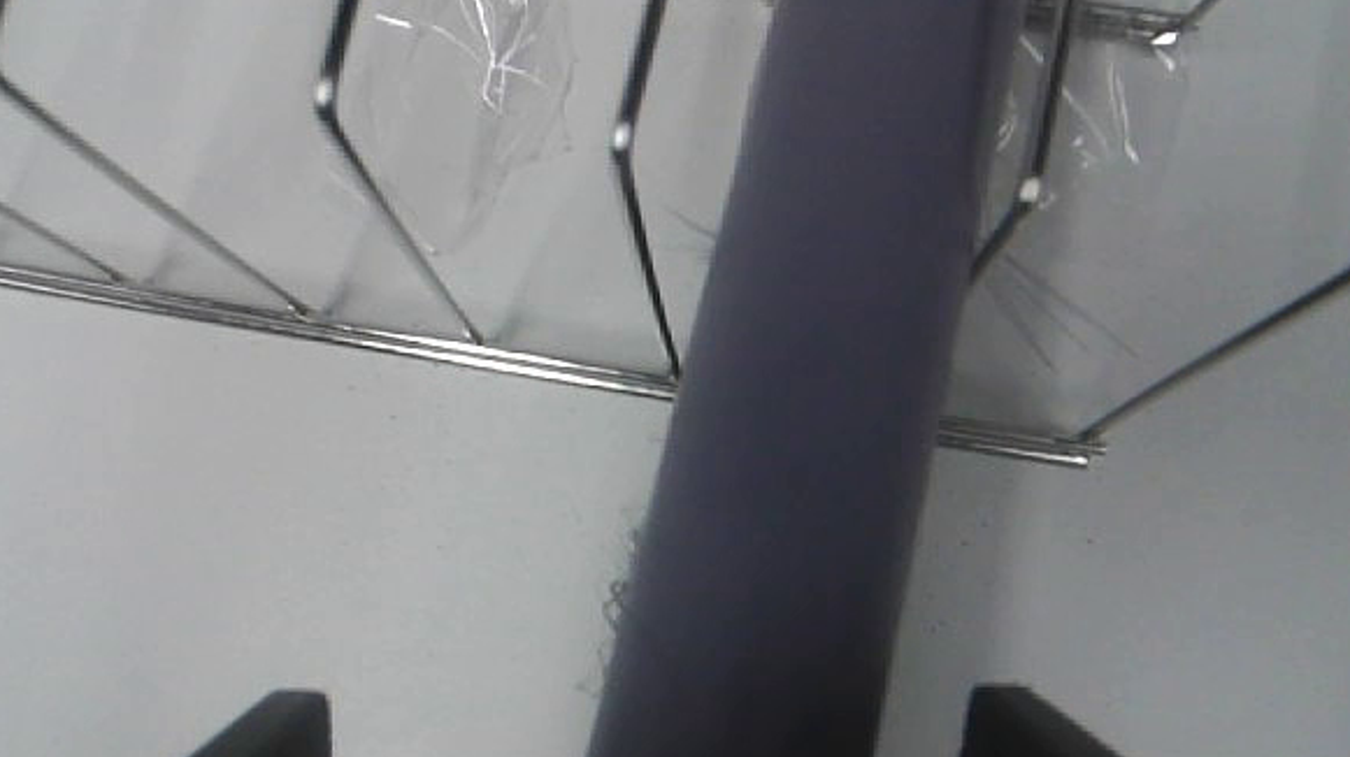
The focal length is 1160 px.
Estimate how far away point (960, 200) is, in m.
0.130
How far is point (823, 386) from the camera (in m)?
0.123
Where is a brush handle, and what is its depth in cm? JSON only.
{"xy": [805, 535], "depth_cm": 12.1}
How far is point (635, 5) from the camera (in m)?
0.237
